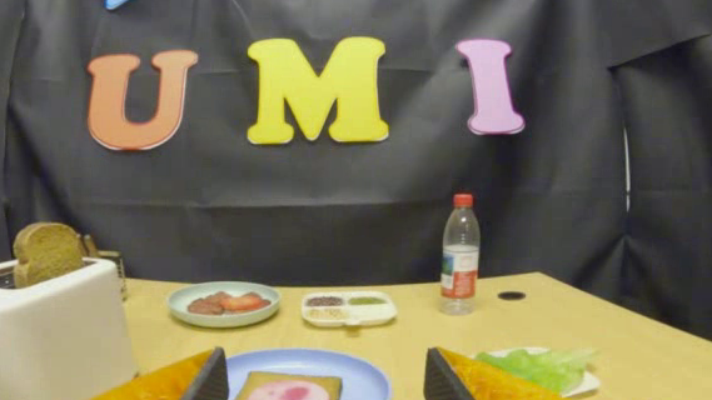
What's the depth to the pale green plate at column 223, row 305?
Around 651 mm
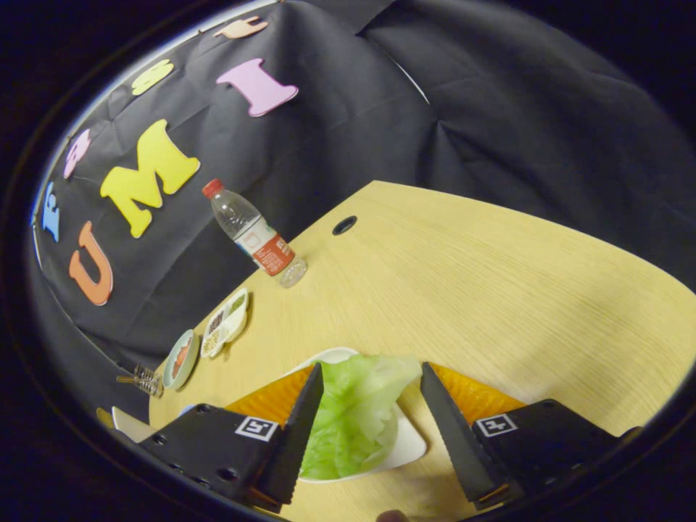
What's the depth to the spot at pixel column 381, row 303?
Around 241 mm
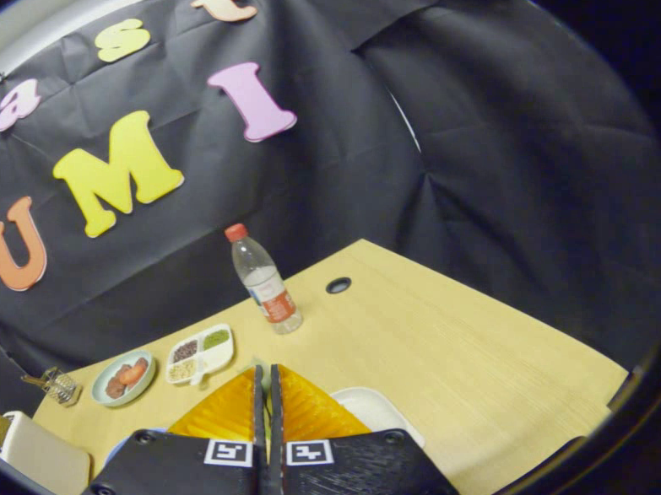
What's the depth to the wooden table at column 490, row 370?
Around 251 mm
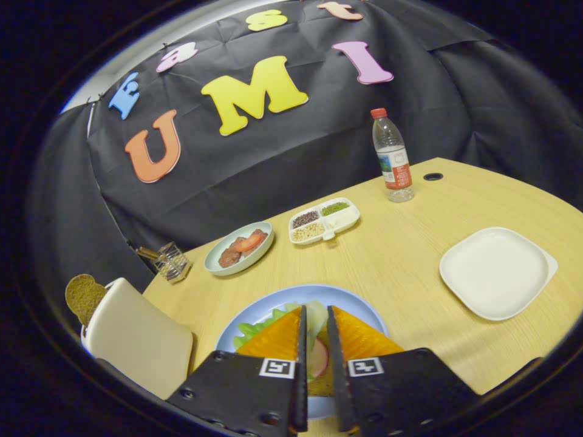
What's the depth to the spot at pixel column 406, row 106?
Around 571 mm
